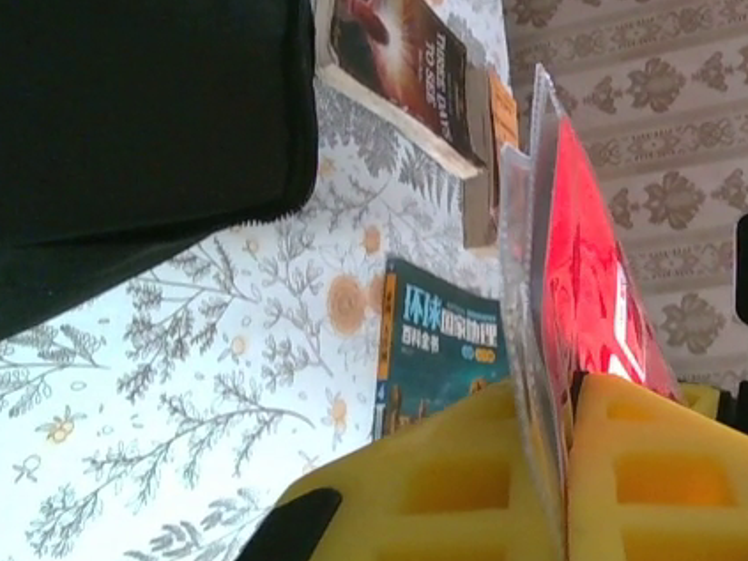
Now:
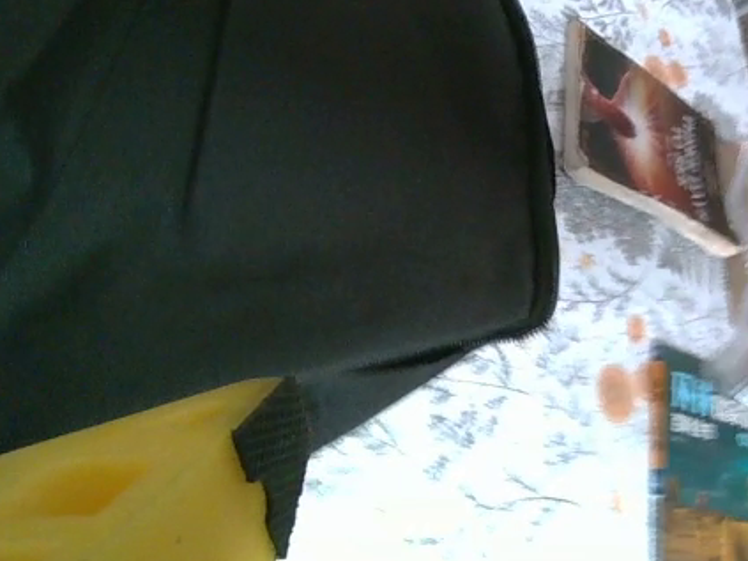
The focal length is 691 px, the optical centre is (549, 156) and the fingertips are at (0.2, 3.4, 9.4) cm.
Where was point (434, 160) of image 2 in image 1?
[172, 13]
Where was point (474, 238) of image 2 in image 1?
[220, 107]
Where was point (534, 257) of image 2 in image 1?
[289, 135]
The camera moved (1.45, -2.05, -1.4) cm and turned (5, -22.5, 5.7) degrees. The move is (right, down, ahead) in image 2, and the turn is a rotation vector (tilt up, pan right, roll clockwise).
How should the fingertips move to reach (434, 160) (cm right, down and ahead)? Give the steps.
Same point in image 1: (172, 13)
Lens distortion: small
Corrected for the turn = (172, 13) rotated by (-5, 22.5, -5.7) degrees = (469, 109)
Shift in y = 109 − 160 = -51 px
Pixels from centre = 109 − 156 = -47 px
Depth = (focal length × move down − pixels from centre × move ahead) / shift = (691 × (-2.05) − (-47) × (-1.4)) / (-51) = (-1416.55 − 65.8) / (-51) = -1482.35 / (-51) = 29.1 cm
Right of the camera = (x − centre x) × depth / focal length = (434 − 549) × 29.1 / 691 = -4.8 cm
Down from the camera = (y − centre y) × depth / focal length = (160 − 156) × 29.1 / 691 = 0.2 cm
Offset = (right, down, depth) − fingertips = (-4.8, 0.2, 29.1) − (0.2, 3.4, 9.4) = (-5.0, -3.2, 19.7) cm
Would closing now pinch that exact spot? no
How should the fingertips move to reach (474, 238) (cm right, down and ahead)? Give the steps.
Same point in image 1: (220, 107)
Lens distortion: small
Corrected for the turn = (220, 107) rotated by (-5, 22.5, -5.7) degrees = (513, 187)
Shift in y = 187 − 238 = -51 px
Pixels from centre = 187 − 156 = 31 px
Depth = (focal length × move down − pixels from centre × move ahead) / shift = (691 × (-2.05) − 31 × (-1.4)) / (-51) = (-1416.55 − (-43.4)) / (-51) = -1373.15 / (-51) = 26.9 cm
Right of the camera = (x − centre x) × depth / focal length = (474 − 549) × 26.9 / 691 = -2.9 cm
Down from the camera = (y − centre y) × depth / focal length = (238 − 156) × 26.9 / 691 = 3.2 cm
Offset = (right, down, depth) − fingertips = (-2.9, 3.2, 26.9) − (0.2, 3.4, 9.4) = (-3.1, -0.2, 17.5) cm
Would closing now pinch that exact spot? no
